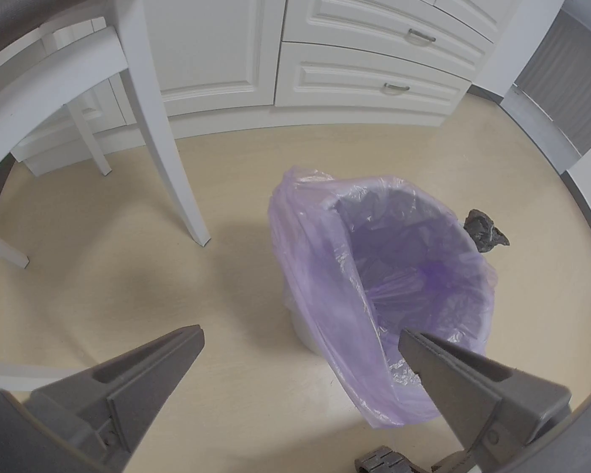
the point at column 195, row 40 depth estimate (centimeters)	33
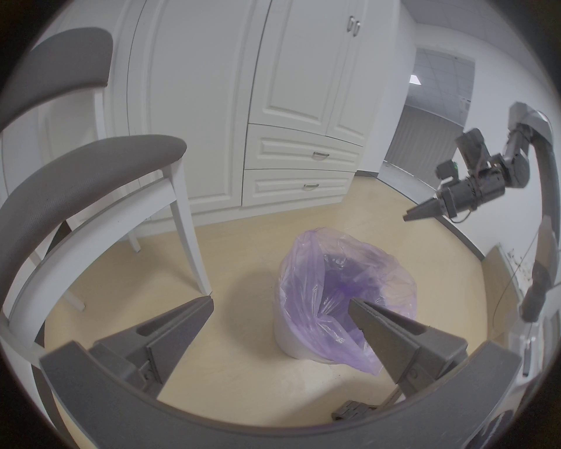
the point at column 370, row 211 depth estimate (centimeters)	114
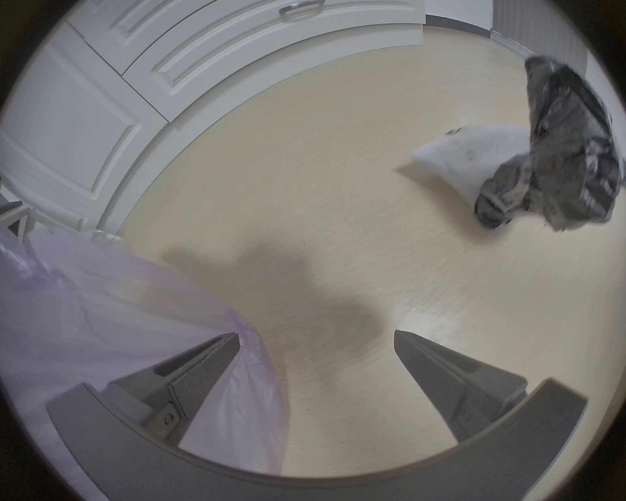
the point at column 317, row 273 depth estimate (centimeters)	16
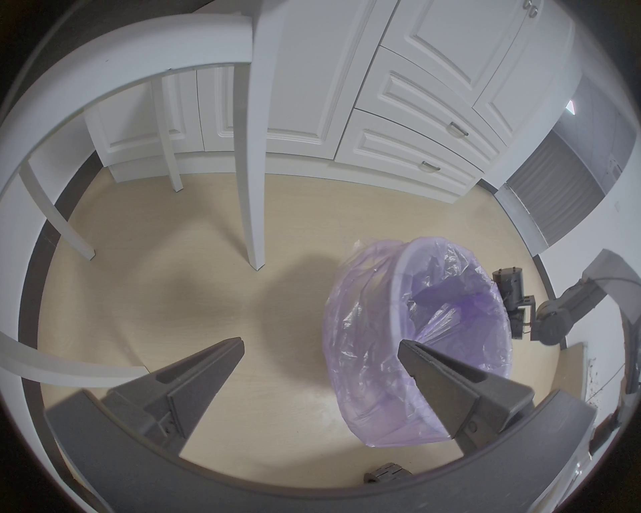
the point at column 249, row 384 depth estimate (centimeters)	25
